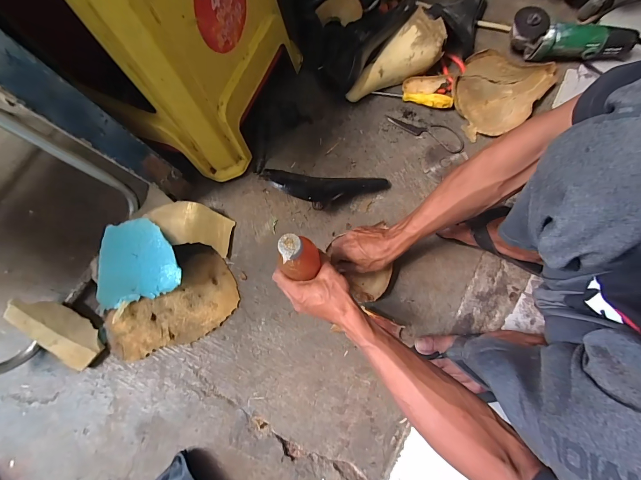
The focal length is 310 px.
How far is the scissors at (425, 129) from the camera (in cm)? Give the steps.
Edge pixels: (386, 115), (462, 151)
True size across the line of sight ~ 18.6 cm
Size in pixels = sqrt((462 - 386)**2 + (151 - 115)**2) = 84 px
Distance = focal length * true size / size in pixels = 310 * 18.6 / 84 = 68.6 cm
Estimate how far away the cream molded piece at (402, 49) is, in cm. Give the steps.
Edge pixels: (429, 16), (351, 102)
True size across the line of sight ~ 25.4 cm
Size in pixels = sqrt((429 - 351)**2 + (102 - 16)**2) = 116 px
Distance = focal length * true size / size in pixels = 310 * 25.4 / 116 = 67.9 cm
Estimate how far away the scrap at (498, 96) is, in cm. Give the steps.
Edge pixels: (454, 84), (555, 83)
True size across the line of sight ~ 22.1 cm
Size in pixels = sqrt((555 - 454)**2 + (84 - 83)**2) = 101 px
Distance = focal length * true size / size in pixels = 310 * 22.1 / 101 = 67.8 cm
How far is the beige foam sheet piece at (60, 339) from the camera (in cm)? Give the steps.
Edge pixels: (11, 299), (93, 360)
True size across the line of sight ~ 19.4 cm
Size in pixels = sqrt((93 - 11)**2 + (360 - 299)**2) = 102 px
Distance = focal length * true size / size in pixels = 310 * 19.4 / 102 = 59.0 cm
